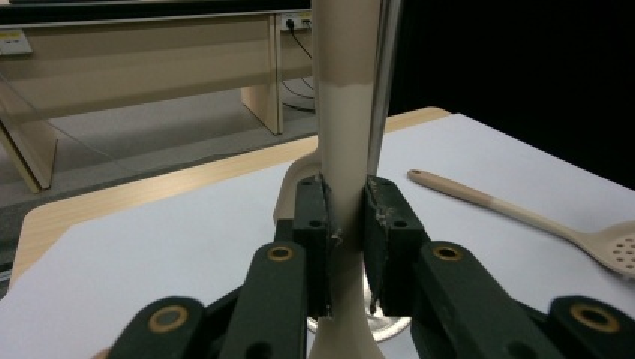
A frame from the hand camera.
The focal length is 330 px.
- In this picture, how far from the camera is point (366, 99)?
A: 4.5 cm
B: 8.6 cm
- B
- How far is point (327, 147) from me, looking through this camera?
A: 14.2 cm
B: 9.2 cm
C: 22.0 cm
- B
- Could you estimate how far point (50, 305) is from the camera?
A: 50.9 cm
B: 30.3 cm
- B
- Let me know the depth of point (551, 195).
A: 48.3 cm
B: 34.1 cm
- A
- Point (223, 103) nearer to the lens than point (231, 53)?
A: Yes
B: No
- B
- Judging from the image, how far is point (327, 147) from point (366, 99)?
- 1.7 cm
